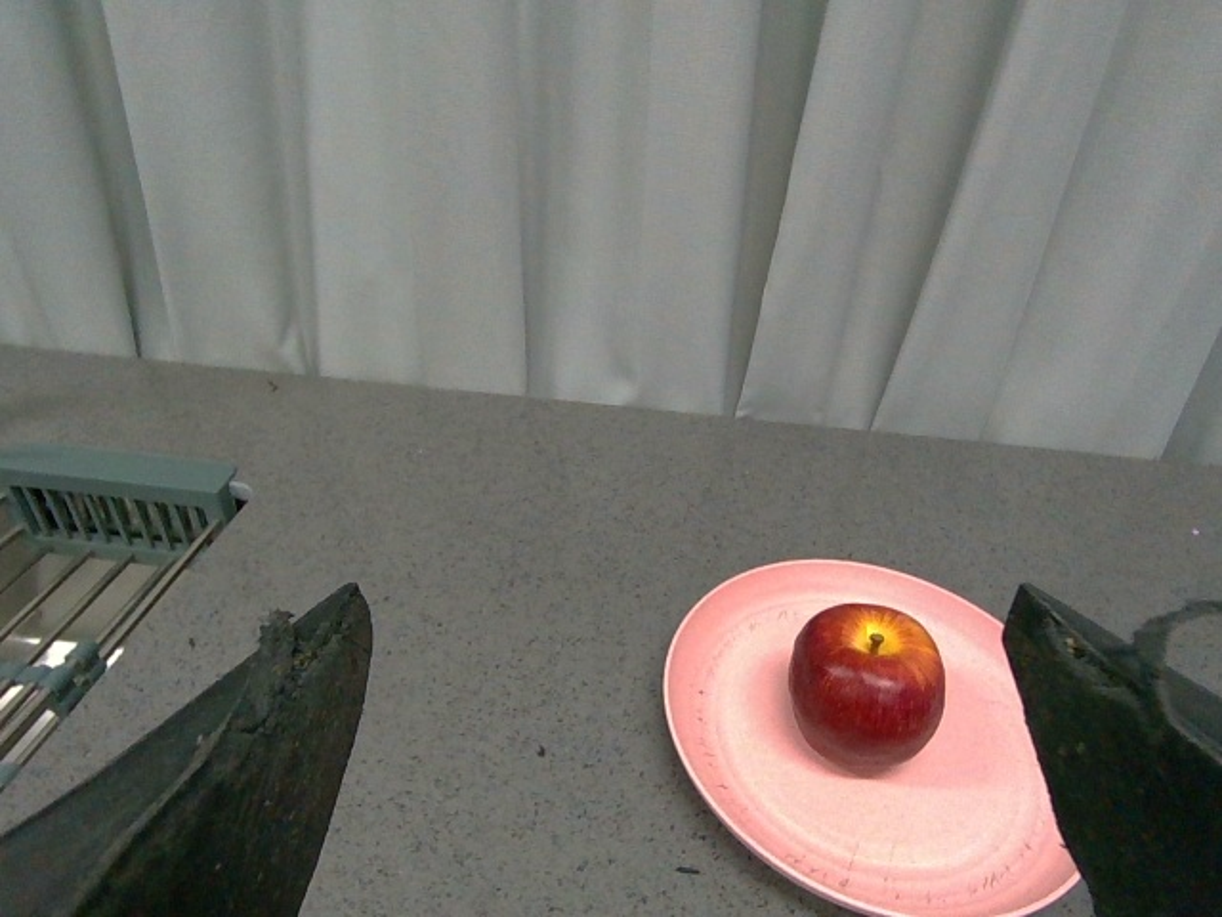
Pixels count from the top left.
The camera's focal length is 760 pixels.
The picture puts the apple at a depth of 366 millimetres.
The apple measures 74 millimetres across.
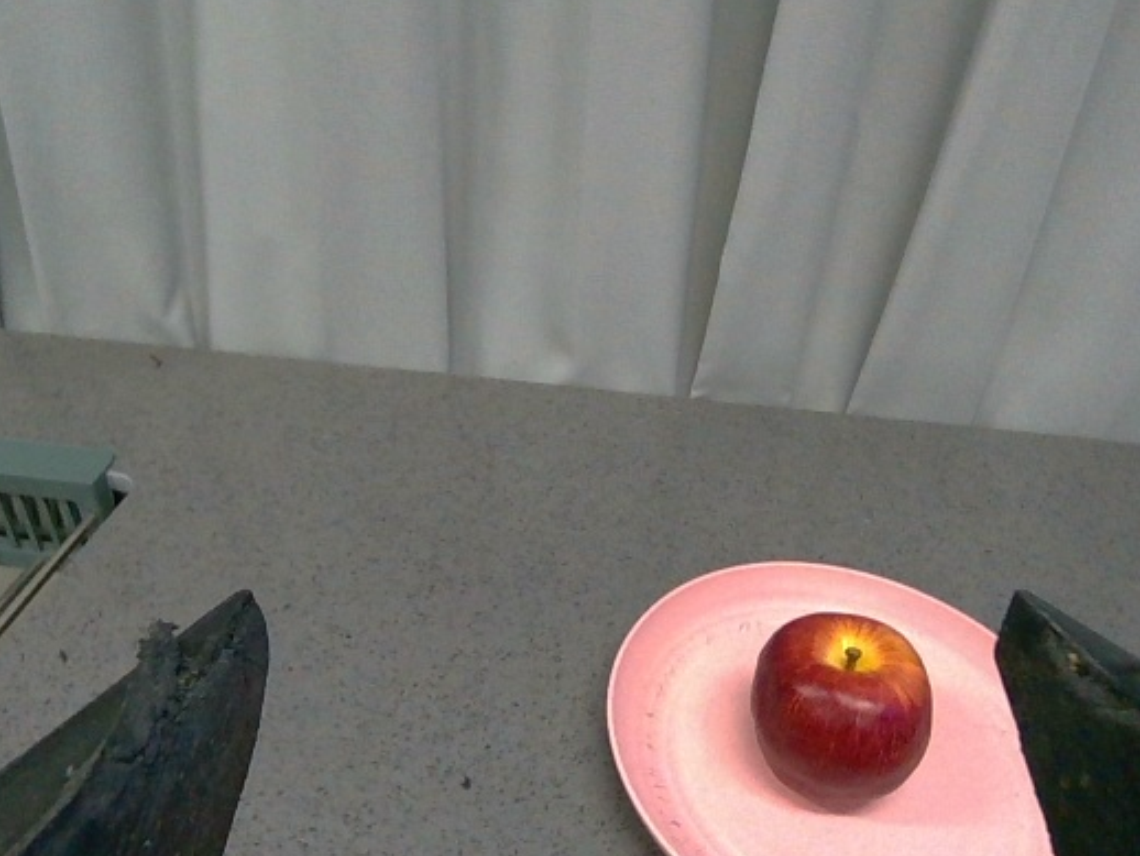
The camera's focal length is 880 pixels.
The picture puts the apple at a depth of 366 millimetres.
